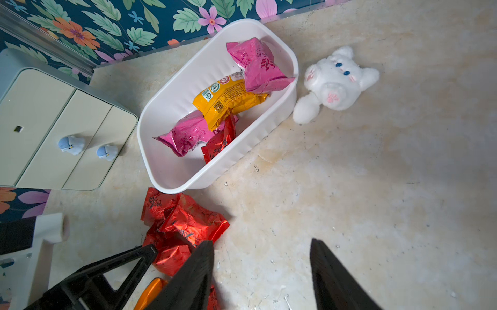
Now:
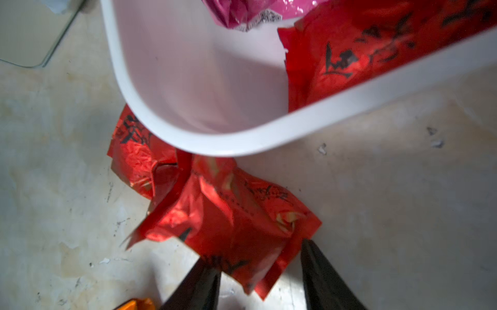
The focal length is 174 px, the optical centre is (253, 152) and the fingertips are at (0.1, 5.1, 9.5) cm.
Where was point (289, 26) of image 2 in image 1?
[206, 144]
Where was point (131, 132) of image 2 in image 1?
[152, 203]
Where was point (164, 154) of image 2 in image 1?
[166, 205]
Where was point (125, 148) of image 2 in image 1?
[150, 210]
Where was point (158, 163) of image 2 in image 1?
[164, 209]
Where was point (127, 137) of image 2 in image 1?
[151, 205]
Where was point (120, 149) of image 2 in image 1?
[148, 211]
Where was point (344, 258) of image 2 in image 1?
[240, 222]
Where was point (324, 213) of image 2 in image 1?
[231, 207]
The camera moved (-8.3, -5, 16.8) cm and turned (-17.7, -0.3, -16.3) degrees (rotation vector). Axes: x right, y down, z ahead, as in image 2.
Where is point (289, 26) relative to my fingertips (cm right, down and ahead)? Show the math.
Match in image 1: (206, 144)
Lens distortion: small
Corrected for the turn = (206, 144) rotated by (17.7, 0.3, 16.3) degrees = (216, 74)
Shift in x = 216 - 289 = -73 px
Pixels from centre = 216 - 253 = -37 px
Depth = (focal length * move right - pixels from centre * move ahead) / shift = (174 * (-8.3) - (-37) * 16.8) / (-73) = (-1444.2 - (-621.6)) / (-73) = -822.6 / (-73) = 11.3 cm
Right of the camera ~ 2.3 cm
Down from the camera ~ -7.6 cm
Offset = (right, down, depth) - fingertips = (2.3, -7.6, 11.3) - (0.1, 5.1, 9.5) = (2.2, -12.7, 1.8) cm
Would closing now pinch that exact spot? no
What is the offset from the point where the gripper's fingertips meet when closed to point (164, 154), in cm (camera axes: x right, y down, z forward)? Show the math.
Match in image 1: (166, 205)
Lens distortion: small, but non-square pixels can throw off triangulation
Depth ~ 9.1 cm
Right of the camera = (x - centre x) * depth / focal length = (164 - 253) * 9.1 / 174 = -4.7 cm
Down from the camera = (y - centre y) * depth / focal length = (154 - 152) * 9.1 / 174 = 0.1 cm
Offset = (right, down, depth) - fingertips = (-4.7, 0.1, 9.1) - (0.1, 5.1, 9.5) = (-4.8, -5.0, -0.4) cm
Would closing now pinch that exact spot? no
